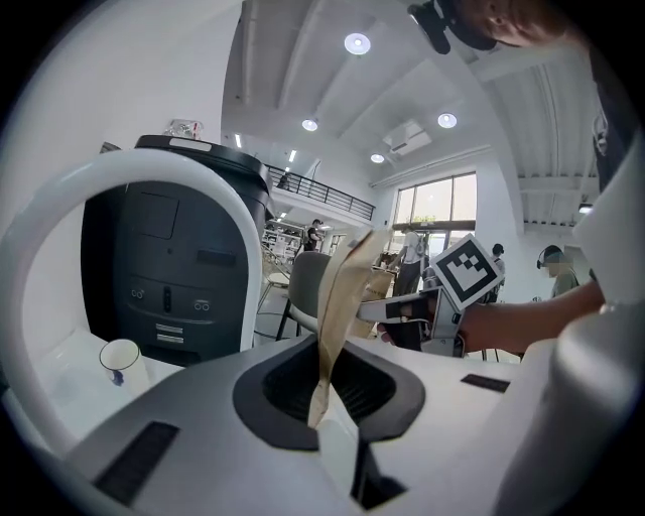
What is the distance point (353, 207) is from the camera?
6.154m

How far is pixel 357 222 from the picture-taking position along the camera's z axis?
6418mm

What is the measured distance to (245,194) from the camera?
43.2 cm

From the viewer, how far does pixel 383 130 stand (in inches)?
151.41

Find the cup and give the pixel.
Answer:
(119, 357)

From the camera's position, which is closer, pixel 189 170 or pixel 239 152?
pixel 189 170

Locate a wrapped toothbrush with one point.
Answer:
(342,302)

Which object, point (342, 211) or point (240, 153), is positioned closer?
point (240, 153)

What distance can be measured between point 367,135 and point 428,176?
8.262ft

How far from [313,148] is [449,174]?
15.384 ft

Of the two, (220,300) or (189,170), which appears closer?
(189,170)

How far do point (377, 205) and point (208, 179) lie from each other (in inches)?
285.38

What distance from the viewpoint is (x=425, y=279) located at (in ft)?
0.624

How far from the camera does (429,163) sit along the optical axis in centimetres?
374.9

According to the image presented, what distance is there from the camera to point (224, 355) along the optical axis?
0.445 metres

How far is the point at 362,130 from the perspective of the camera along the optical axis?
4.093 m

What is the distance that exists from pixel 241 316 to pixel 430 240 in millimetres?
5584

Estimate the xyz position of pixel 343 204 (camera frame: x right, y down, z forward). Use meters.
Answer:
(0.878, -2.268, 5.982)

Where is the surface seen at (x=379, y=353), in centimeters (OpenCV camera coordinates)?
(3.3, 5.3, 7.5)
